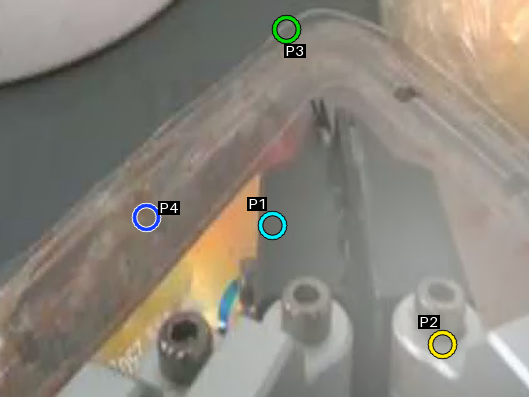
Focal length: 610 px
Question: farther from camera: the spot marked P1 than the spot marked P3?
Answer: No

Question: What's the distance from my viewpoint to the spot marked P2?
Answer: 9.0cm

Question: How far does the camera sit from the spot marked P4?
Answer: 18.6cm

